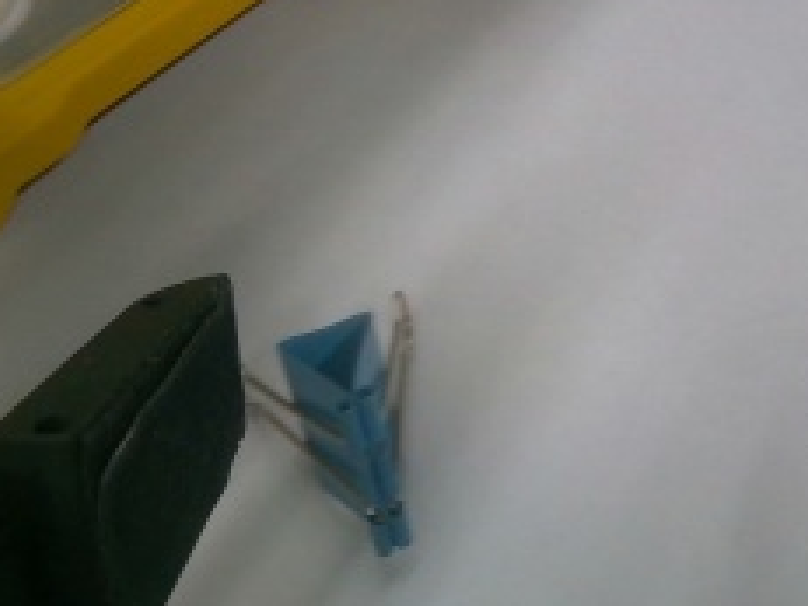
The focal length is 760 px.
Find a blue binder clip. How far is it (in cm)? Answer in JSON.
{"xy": [344, 404], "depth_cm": 13.9}
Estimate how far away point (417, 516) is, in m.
0.173
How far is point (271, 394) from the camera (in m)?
0.182
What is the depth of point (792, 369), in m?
0.199
